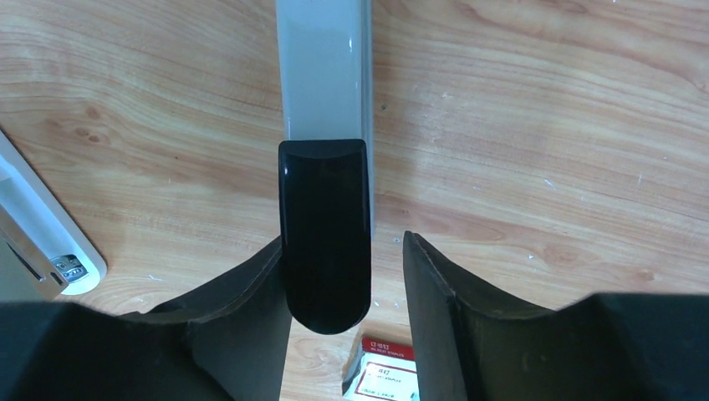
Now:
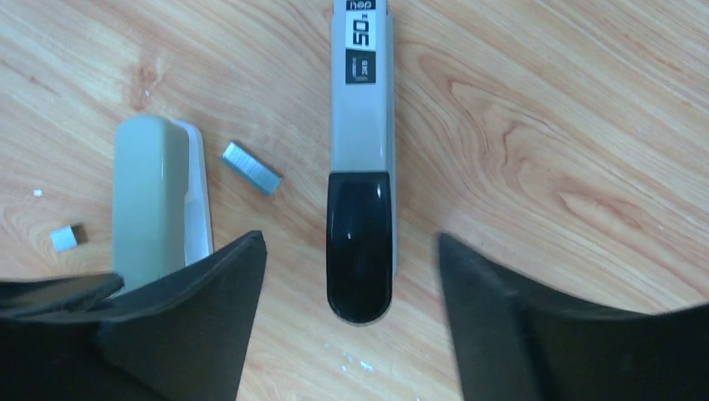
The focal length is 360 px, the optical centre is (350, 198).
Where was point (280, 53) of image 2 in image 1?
out of view
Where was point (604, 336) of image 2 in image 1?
on the gripper
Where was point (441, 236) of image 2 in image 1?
moved
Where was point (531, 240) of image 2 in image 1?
[444, 80]
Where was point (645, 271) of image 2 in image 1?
[603, 71]
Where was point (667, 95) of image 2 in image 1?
out of view
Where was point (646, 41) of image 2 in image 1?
out of view
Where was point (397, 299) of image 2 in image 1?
hidden
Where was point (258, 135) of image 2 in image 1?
[40, 64]
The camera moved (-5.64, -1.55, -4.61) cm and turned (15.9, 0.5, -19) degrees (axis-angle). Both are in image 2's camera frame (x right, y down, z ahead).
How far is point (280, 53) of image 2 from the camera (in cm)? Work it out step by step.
Match in image 1: out of view, so can't triangulate
Estimated depth ~ 19.6 cm
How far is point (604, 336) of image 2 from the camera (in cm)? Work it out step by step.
Match in image 1: it moves with the camera, so can't triangulate
Estimated depth ~ 4.9 cm
